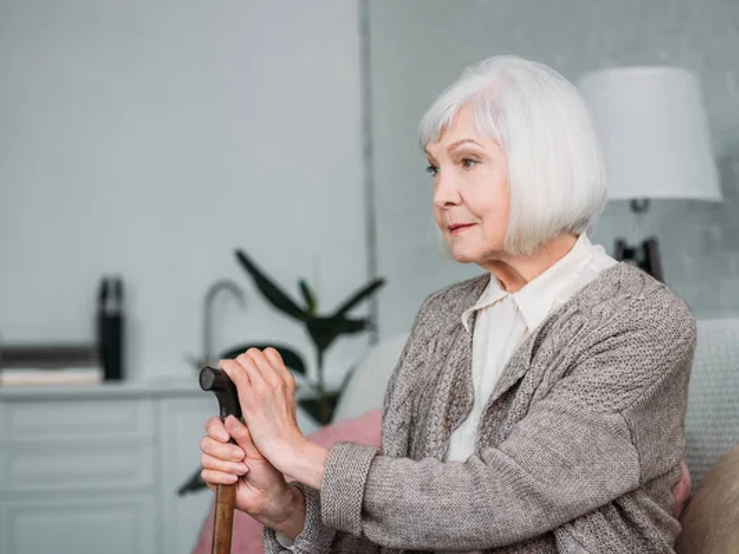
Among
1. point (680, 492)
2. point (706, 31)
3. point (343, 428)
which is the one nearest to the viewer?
point (680, 492)

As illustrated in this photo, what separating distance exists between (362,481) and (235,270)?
12.1ft

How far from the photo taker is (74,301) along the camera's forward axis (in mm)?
4818

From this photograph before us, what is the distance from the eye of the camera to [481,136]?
4.79ft

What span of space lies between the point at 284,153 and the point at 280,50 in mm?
461

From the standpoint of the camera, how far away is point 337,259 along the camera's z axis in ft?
16.7

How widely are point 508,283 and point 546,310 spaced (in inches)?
4.0

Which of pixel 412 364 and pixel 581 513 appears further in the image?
pixel 412 364

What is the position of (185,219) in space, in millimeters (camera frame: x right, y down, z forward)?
(-791, -247, 4941)

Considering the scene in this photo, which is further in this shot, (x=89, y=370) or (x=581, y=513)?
(x=89, y=370)

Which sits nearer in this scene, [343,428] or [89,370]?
[343,428]

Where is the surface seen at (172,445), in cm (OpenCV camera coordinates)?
(-76, 65, 442)

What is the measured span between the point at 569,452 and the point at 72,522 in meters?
3.44

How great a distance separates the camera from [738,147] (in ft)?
9.54

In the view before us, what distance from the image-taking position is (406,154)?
4767mm

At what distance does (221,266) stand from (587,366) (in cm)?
368

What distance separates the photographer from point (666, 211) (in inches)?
124

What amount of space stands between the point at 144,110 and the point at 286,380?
3753mm

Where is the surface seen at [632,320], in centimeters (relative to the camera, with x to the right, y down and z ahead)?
(32, 5, 138)

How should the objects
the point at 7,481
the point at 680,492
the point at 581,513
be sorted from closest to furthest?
the point at 581,513 → the point at 680,492 → the point at 7,481

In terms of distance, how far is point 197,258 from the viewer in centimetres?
493

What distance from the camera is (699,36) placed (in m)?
3.01

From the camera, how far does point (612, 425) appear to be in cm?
132
